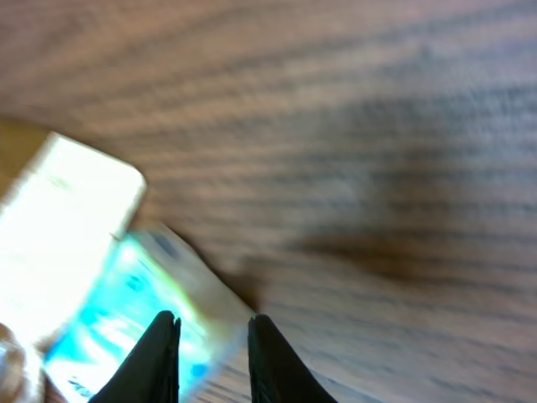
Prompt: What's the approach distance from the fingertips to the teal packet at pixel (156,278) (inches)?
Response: 1.0 inches

